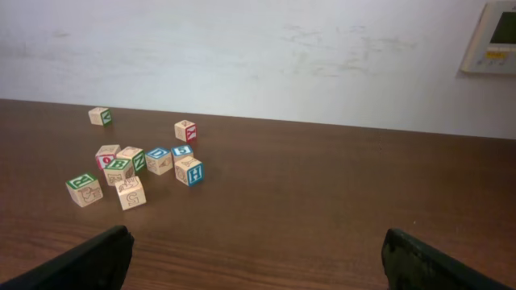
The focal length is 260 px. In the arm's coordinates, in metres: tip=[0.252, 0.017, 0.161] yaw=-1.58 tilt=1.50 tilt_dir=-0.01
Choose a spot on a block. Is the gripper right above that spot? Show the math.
Block: pixel (83, 186)
Where the gripper would land: below the image
Error right in the image ~ -0.227 m
Error up in the image ~ 0.207 m
Image right, in the arm's axes = (cos(yaw), sin(yaw)) = (cos(-1.58), sin(-1.58)) = (-0.009, -1.000)
Image up, in the arm's axes = (-sin(yaw), cos(yaw)) = (1.000, -0.009)
Move = error right * image right + error up * image up = -0.227 * (-0.009, -1.000) + 0.207 * (1.000, -0.009) = (0.209, 0.225) m
Goal = tip + move = (0.252, 0.017) + (0.209, 0.225) = (0.461, 0.242) m
Distance to move = sqrt(0.209**2 + 0.225**2) = 0.307 m
Lined up (within 0.02 m)? 0.307 >= 0.02, so no
